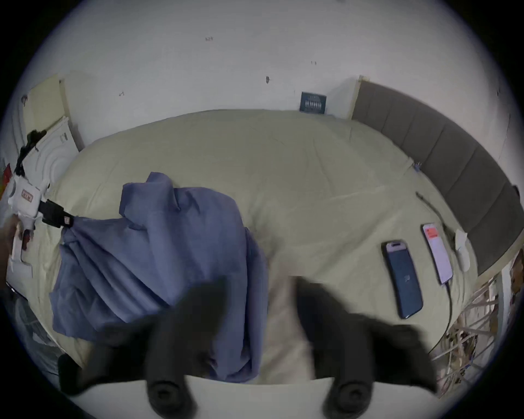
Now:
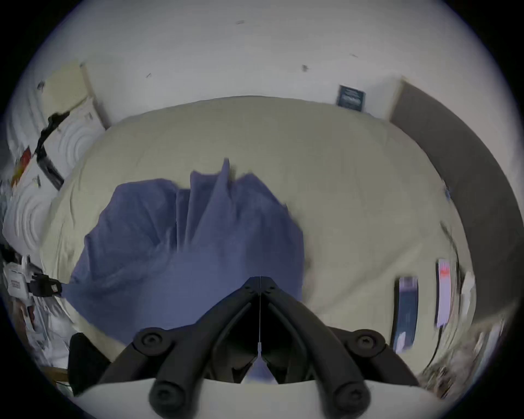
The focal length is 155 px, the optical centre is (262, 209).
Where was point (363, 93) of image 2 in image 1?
[324, 97]
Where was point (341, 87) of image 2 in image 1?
[302, 93]
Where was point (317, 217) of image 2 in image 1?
[284, 198]
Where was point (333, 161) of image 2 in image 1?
[296, 152]
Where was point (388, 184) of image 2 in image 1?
[353, 166]
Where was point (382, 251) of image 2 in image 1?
[359, 222]
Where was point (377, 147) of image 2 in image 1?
[339, 139]
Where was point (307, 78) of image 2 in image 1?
[270, 89]
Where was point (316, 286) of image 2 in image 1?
[294, 262]
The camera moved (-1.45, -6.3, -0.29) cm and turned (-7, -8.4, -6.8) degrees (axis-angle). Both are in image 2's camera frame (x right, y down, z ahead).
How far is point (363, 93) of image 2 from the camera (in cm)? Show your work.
Same point in image 1: (324, 97)
Lens distortion: too large to triangulate
Depth ≈ 63.3 cm
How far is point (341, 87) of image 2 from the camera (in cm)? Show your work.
Same point in image 1: (302, 93)
Lens distortion: too large to triangulate
Depth ≈ 64.1 cm
